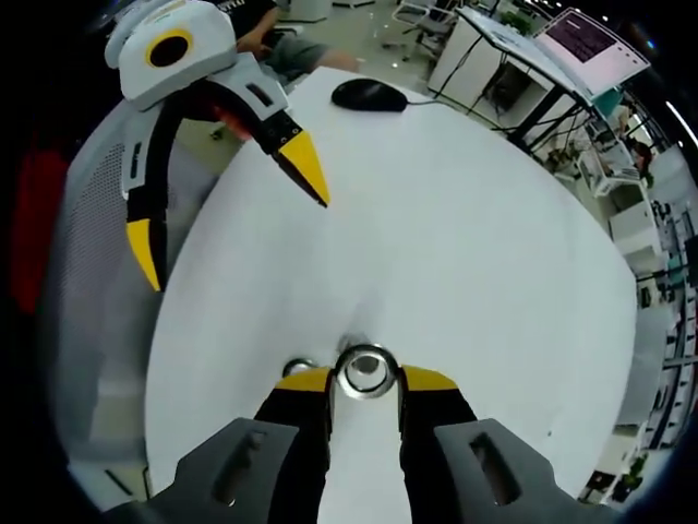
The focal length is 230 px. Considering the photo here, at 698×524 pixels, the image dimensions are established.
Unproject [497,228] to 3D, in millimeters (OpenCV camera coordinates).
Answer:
(184, -50, 260)

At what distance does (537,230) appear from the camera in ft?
0.897

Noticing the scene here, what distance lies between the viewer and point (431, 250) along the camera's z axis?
0.238 m

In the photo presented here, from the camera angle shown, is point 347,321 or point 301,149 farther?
point 347,321

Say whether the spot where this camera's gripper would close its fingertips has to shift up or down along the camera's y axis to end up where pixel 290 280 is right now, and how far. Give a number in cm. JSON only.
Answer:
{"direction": "up", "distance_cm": 4.9}

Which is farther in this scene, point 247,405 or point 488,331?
point 488,331

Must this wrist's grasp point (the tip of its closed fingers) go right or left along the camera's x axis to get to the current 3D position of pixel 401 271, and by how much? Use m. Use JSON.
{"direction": "right", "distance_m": 0.041}

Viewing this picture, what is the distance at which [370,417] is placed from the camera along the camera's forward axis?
0.628ft

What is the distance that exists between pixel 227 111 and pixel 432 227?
0.757ft

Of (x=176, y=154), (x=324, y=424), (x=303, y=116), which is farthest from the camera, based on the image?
(x=303, y=116)

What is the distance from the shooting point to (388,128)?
0.897ft

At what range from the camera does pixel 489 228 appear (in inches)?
10.14

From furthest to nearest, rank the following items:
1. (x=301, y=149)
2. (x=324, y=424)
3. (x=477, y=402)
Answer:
1. (x=477, y=402)
2. (x=301, y=149)
3. (x=324, y=424)

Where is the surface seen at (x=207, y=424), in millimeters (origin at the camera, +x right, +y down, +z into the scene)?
(-159, 167, 164)

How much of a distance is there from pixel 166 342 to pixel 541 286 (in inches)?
18.89

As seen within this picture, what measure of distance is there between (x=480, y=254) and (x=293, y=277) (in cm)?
21.0

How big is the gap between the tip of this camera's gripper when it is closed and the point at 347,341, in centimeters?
8.2

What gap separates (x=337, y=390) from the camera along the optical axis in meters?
0.195

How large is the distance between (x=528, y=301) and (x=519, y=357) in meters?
0.075

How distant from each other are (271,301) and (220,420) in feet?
0.474

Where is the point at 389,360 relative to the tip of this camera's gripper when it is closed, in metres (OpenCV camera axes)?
(0.015, -0.008, -0.002)

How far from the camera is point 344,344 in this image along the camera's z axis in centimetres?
20.5

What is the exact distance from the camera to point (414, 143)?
0.272m

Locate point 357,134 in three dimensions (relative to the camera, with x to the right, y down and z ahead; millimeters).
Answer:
(0, -169, 263)

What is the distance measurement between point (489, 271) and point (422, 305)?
99 mm

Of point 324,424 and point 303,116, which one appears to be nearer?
point 324,424

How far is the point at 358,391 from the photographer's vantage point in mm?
122
